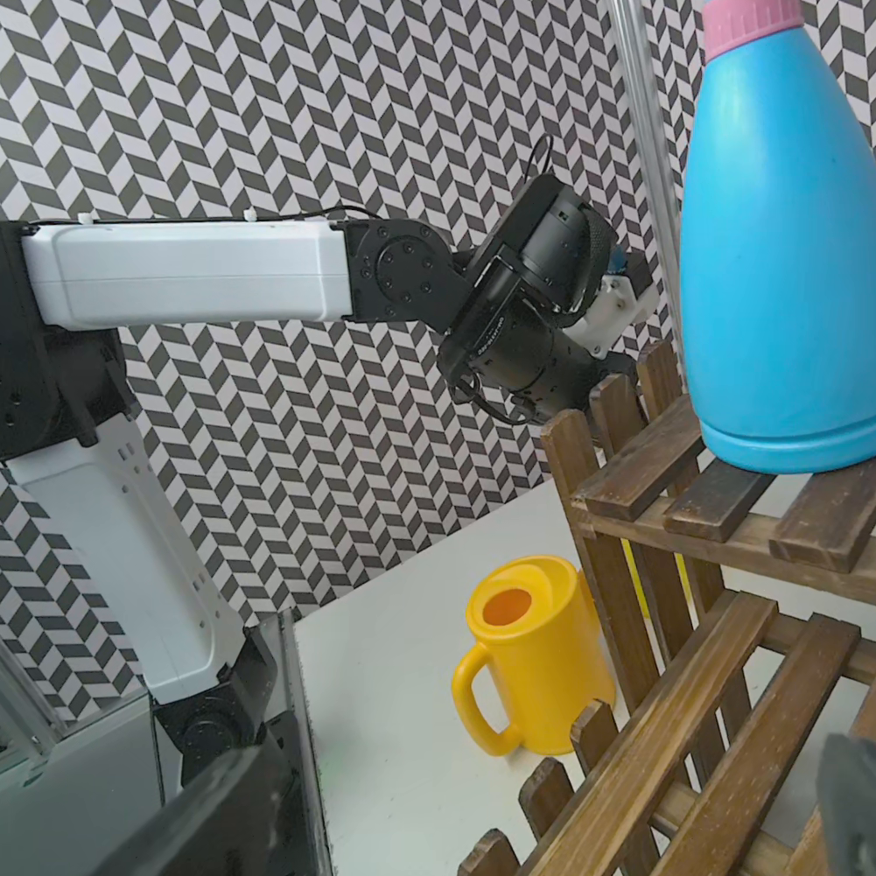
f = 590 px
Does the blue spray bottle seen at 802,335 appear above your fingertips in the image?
yes
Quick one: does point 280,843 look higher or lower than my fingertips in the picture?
lower
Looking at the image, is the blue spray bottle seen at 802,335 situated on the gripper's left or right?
right
